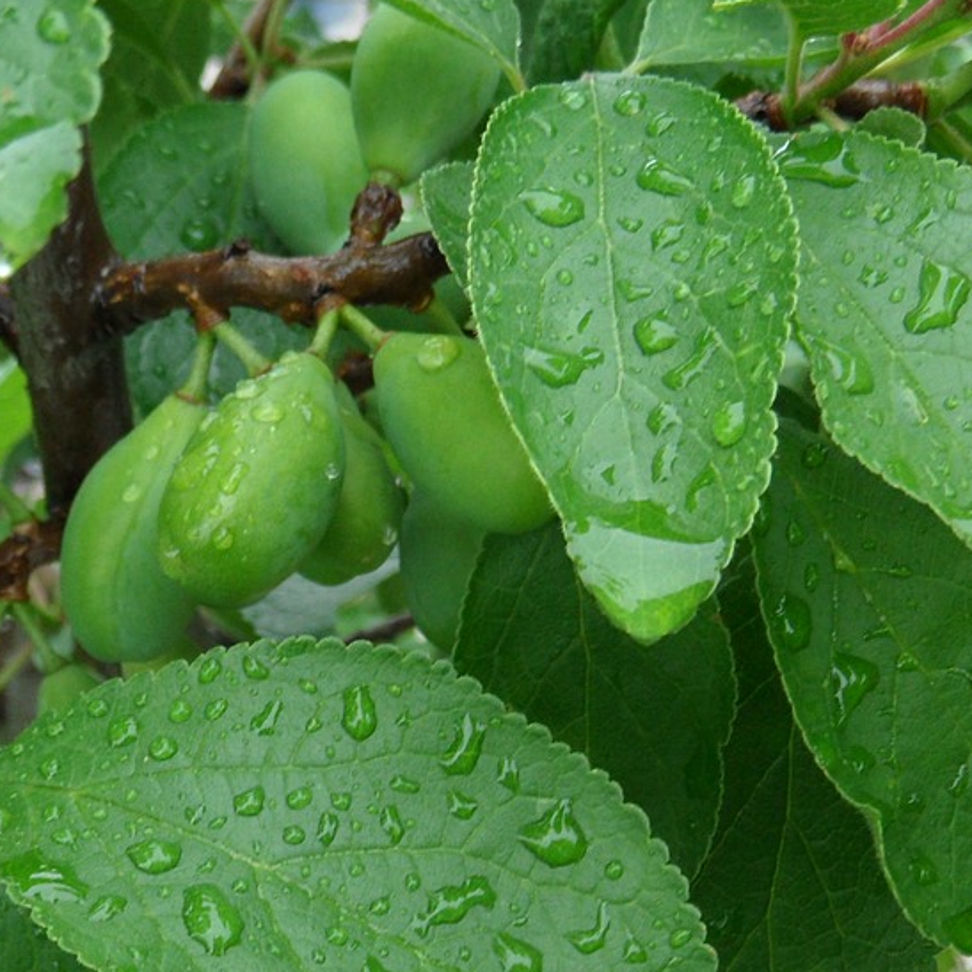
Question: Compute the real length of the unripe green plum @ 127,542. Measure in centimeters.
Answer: 2.8 centimeters or so.

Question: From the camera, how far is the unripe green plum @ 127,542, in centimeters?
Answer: 25.0 centimeters from the camera.

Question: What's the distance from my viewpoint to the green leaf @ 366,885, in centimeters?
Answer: About 21.4 centimeters from the camera.

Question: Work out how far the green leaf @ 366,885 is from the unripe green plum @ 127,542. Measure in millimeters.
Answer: It's about 54 millimeters.

